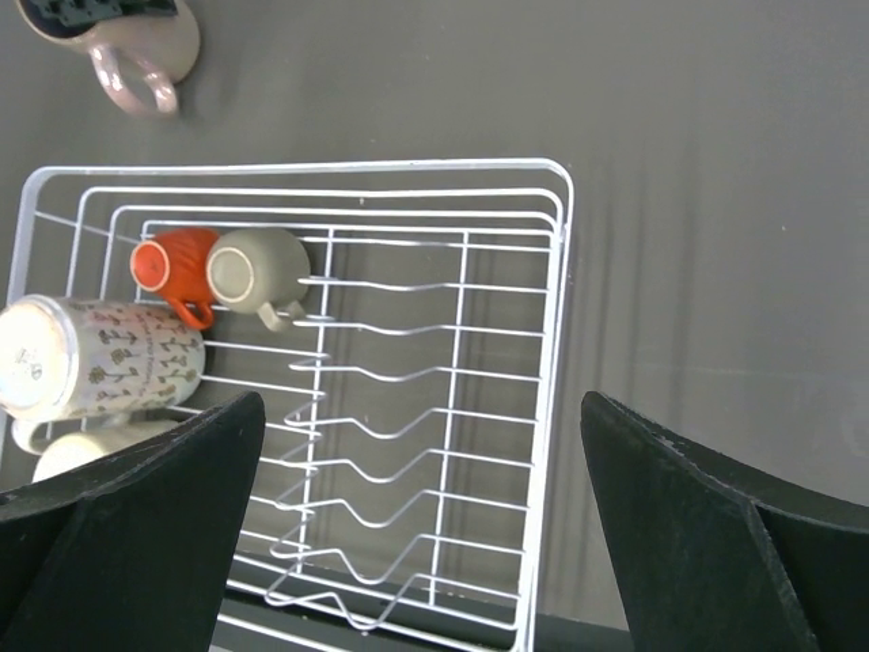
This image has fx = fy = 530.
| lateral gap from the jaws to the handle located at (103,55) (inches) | 10.1 to the left |
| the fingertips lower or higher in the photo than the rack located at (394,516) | higher |
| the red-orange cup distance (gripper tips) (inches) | 12.6 |
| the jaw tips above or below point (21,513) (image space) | above |
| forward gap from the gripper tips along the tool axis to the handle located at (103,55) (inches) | 13.9 |
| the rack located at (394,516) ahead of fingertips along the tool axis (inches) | 2.8 |
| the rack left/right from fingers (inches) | 1.0 to the left |
